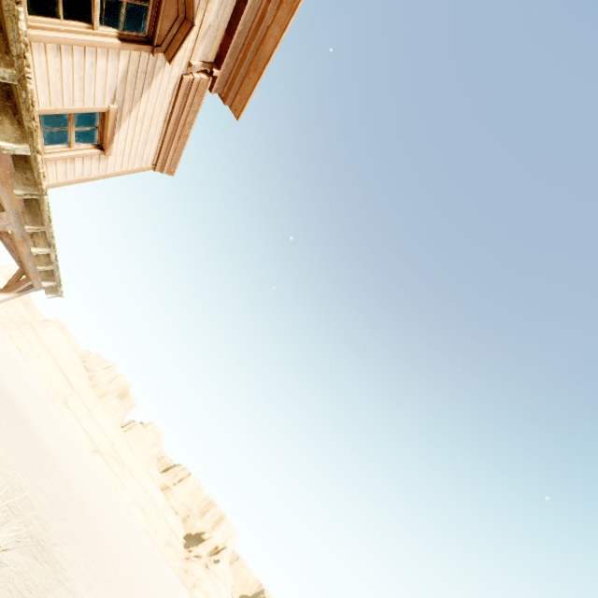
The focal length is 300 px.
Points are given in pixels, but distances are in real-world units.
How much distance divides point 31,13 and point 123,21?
109cm

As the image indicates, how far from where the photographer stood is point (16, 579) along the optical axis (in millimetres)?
6770

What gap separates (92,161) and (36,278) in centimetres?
278

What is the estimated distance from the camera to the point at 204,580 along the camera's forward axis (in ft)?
253

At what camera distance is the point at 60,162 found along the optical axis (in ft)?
19.1

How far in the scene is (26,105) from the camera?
88.0 inches

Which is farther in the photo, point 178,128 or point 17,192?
point 178,128

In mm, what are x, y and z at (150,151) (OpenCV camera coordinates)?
(-3500, -3478, 7066)

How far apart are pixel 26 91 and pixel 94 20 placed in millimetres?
3150

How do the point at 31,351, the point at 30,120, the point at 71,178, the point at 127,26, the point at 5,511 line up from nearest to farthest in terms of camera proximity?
1. the point at 30,120
2. the point at 127,26
3. the point at 71,178
4. the point at 5,511
5. the point at 31,351

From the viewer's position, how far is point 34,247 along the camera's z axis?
13.0 feet

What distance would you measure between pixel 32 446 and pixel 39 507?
901 cm

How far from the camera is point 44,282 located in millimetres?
4961

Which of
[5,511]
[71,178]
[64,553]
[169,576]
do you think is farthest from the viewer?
[169,576]

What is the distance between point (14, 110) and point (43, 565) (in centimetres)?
1207

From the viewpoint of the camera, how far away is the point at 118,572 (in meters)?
17.2

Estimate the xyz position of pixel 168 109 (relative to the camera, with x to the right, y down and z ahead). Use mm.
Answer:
(-2708, -3930, 6211)

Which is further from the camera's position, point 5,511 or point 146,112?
point 5,511

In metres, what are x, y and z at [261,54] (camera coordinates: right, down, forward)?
(-0.72, -4.63, 5.66)

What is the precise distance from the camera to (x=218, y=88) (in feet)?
20.2

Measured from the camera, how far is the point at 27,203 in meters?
3.59

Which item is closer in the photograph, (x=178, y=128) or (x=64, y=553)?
(x=178, y=128)

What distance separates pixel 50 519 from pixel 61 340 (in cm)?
8482
